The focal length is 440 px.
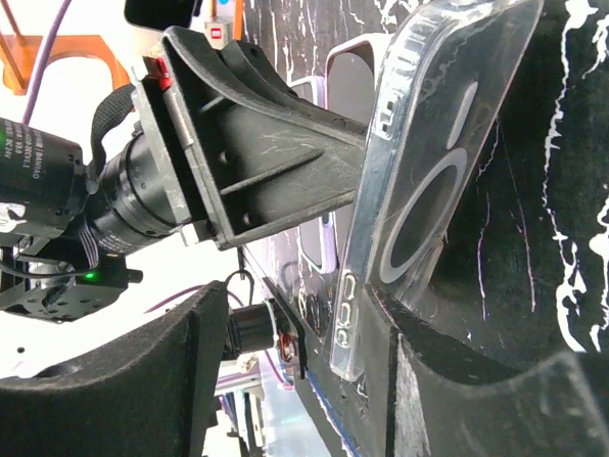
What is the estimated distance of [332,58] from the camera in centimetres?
27.8

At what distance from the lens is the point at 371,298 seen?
12.1 centimetres

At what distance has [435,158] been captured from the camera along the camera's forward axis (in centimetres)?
12.9

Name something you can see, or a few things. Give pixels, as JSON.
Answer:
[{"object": "clear plastic phone case", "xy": [437, 183]}]

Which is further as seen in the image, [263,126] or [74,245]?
[74,245]

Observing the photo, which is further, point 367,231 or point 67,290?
point 67,290

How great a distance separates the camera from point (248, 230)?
0.196m

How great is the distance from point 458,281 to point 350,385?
203mm

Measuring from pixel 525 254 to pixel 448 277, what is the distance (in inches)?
2.08

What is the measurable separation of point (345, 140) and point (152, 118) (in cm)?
9.0

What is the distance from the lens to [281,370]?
643 mm

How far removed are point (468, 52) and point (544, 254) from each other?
8.0 centimetres

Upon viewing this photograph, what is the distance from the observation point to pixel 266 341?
586mm

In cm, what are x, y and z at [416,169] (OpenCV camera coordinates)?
(3.2, -1.7, 12.4)

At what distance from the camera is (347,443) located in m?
0.396

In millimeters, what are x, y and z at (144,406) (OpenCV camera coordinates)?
(-26, 29, 72)

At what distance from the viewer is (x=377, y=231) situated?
0.130 meters

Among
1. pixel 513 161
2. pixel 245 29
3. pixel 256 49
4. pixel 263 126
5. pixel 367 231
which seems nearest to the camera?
pixel 367 231
